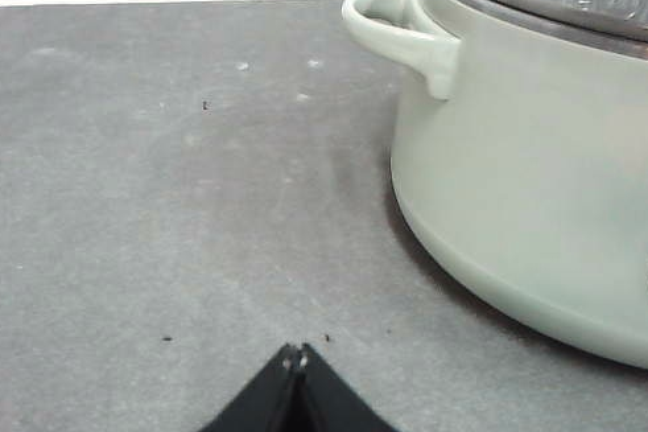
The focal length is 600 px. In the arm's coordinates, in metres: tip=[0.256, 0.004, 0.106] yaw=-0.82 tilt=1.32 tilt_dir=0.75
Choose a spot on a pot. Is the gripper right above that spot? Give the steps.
Pot: pixel (552, 175)
Going straight down, the gripper lands: below the picture
Offset right in the picture ~ 0.090 m
Offset up in the picture ~ 0.092 m
Picture right, in the arm's axes = (cos(yaw), sin(yaw)) = (cos(-0.82), sin(-0.82)) = (0.682, -0.731)
Picture up, in the arm's axes = (-sin(yaw), cos(yaw)) = (0.731, 0.682)
Move = offset right * picture right + offset up * picture up = 0.090 * (0.682, -0.731) + 0.092 * (0.731, 0.682) = (0.129, -0.003) m
Target = tip + move = (0.256, 0.004) + (0.129, -0.003) = (0.385, 0.001) m
Distance to move = sqrt(0.129**2 + (-0.003)**2) = 0.129 m
Lined up (within 0.02 m)? 0.129 >= 0.02, so no
